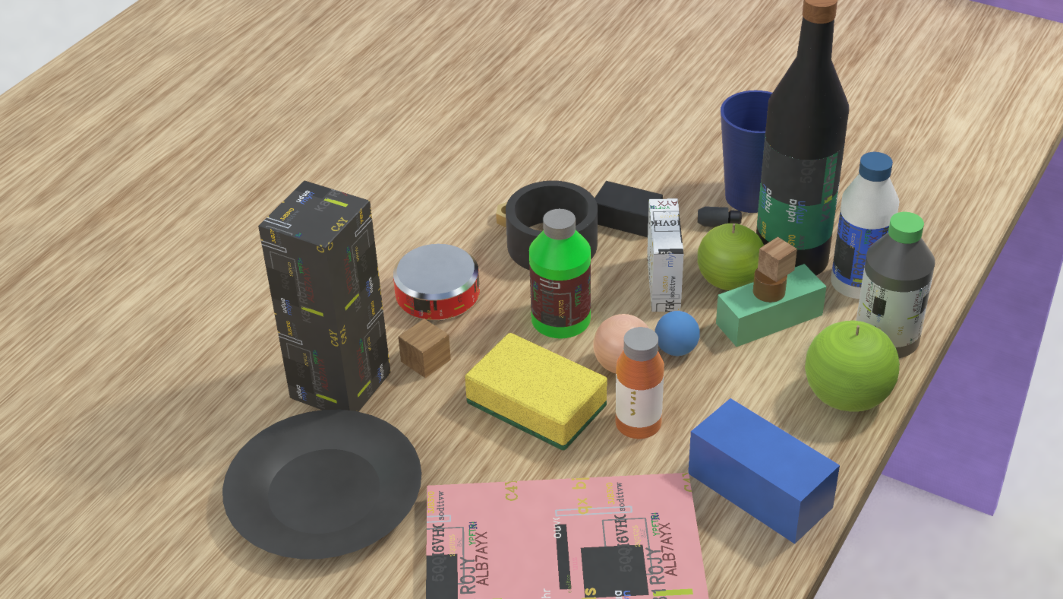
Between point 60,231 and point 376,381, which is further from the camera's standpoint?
point 60,231

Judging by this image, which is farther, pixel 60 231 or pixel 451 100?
pixel 451 100

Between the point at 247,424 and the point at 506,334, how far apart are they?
0.833 feet

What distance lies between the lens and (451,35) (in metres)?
1.900

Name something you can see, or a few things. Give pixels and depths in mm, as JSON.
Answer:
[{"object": "bottle", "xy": [862, 220], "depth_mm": 1450}, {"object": "ball", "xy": [677, 333], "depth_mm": 1430}]

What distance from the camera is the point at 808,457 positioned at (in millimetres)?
1284

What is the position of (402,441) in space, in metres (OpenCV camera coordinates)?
(-0.116, 0.127, 1.363)

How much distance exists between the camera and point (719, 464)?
1305 mm

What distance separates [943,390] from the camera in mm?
2343

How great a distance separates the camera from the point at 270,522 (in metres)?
1.307

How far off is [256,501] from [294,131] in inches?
22.29

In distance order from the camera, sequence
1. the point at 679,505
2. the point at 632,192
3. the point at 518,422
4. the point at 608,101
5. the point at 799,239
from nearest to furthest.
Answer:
1. the point at 679,505
2. the point at 518,422
3. the point at 799,239
4. the point at 632,192
5. the point at 608,101

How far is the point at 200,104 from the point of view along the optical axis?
1.800 m

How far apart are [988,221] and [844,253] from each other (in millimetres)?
210

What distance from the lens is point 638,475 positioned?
1327 mm

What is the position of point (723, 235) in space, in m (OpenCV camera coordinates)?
(0.188, -0.063, 1.497)

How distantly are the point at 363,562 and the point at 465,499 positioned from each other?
0.103 metres

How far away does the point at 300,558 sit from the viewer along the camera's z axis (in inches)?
49.82
